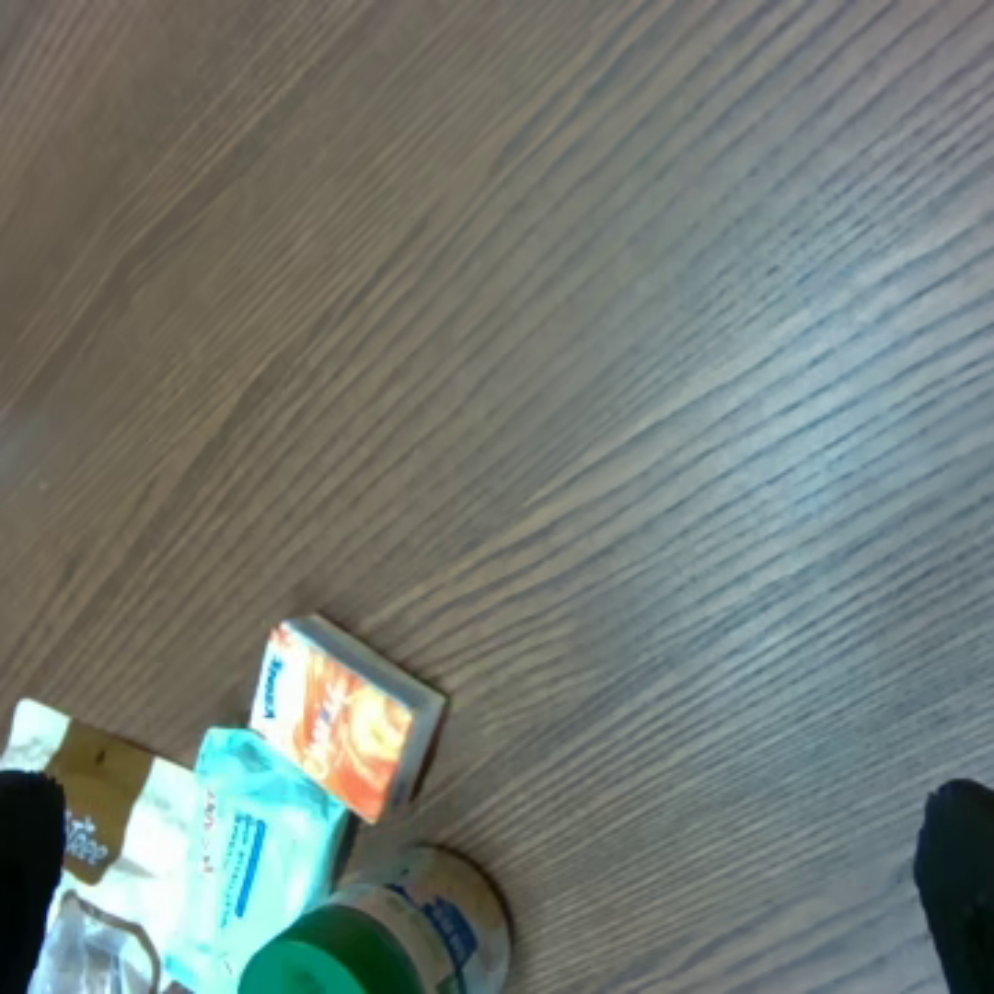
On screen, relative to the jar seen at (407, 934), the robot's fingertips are higher.
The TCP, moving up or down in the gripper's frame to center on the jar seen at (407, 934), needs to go 19.5 cm down.
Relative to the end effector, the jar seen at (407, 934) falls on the left.
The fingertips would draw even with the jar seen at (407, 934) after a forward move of 14.5 cm.
